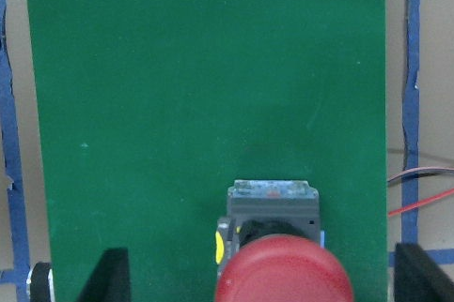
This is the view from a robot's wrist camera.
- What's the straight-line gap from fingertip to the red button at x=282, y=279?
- 0.9 in.
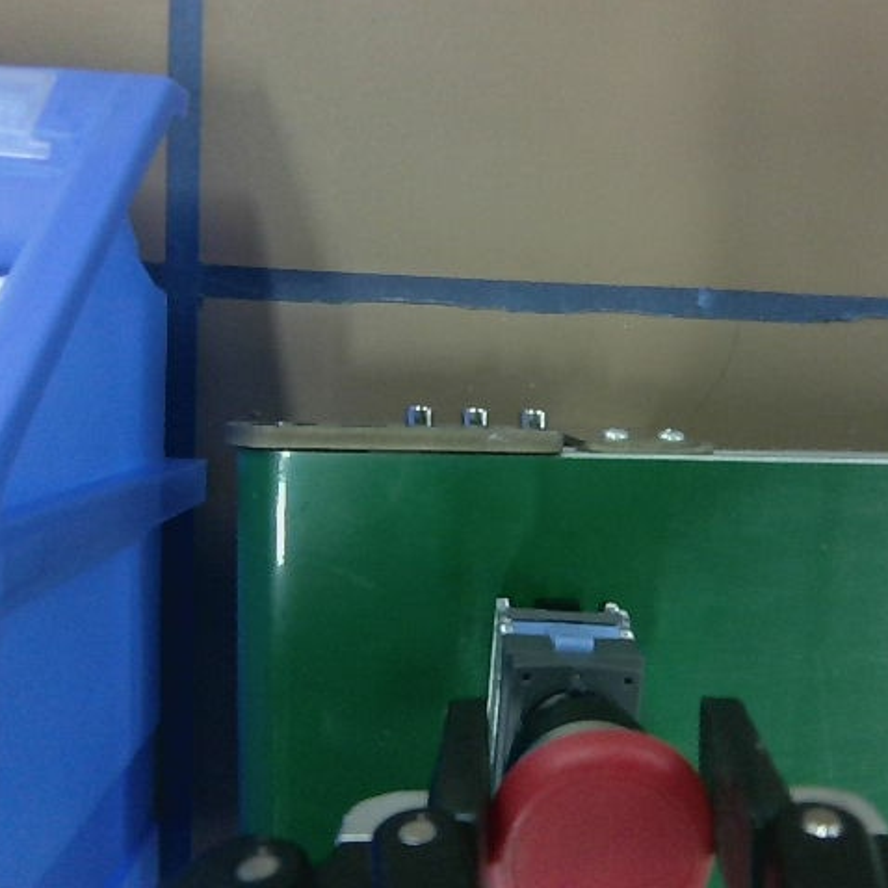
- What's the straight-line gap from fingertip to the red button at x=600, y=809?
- 1.4 in.
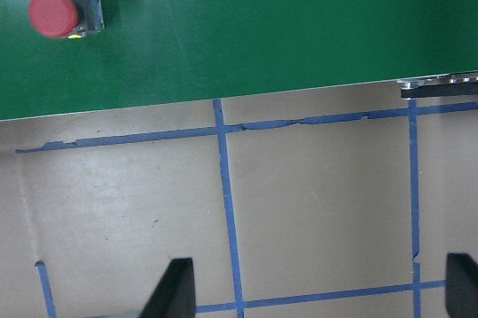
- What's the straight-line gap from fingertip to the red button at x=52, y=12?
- 13.0 in.
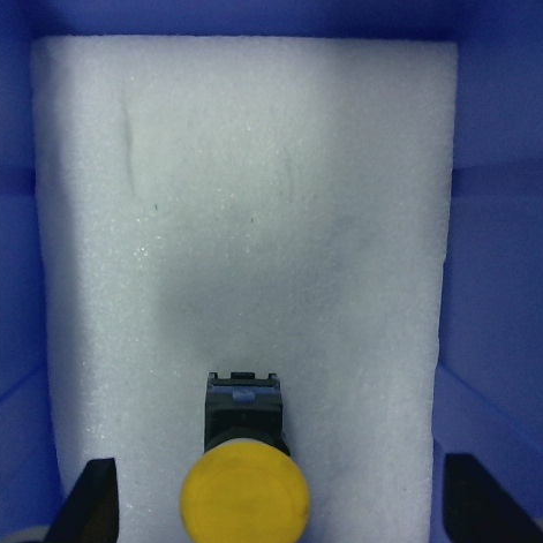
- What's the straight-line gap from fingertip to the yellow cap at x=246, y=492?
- 0.5 in.
